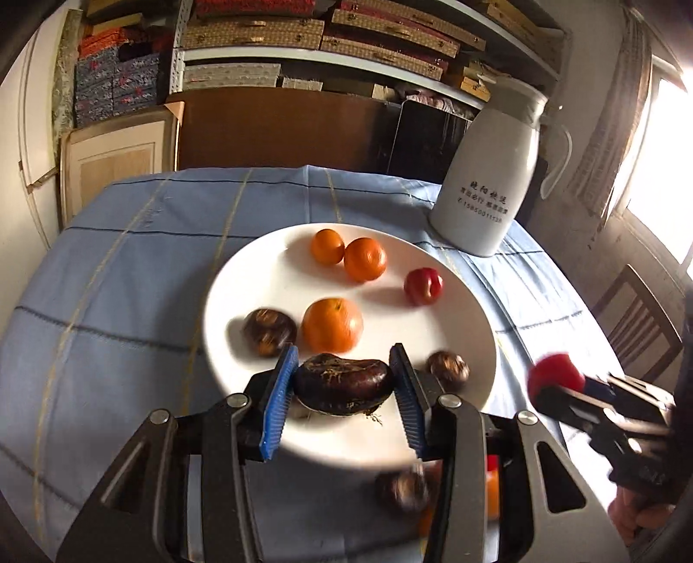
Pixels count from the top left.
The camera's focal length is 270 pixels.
[request] So how far is the tall white thermos jug near (489,173) from the white plate near (241,277)?
[reply] 0.357m
[request] distance camera the red plum near (424,286)
[reply] 0.253m
[request] For this image, determine the depth of the white plate near (241,277).
[reply] 0.228m
